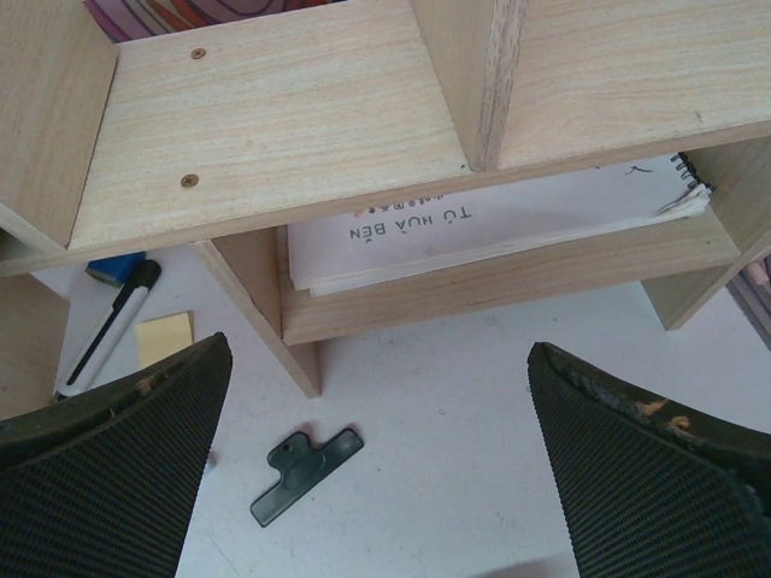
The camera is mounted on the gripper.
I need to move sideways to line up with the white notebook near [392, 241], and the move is 5 mm right.
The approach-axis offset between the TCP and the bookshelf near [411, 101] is 136 mm.
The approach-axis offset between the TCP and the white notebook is 155 mm.
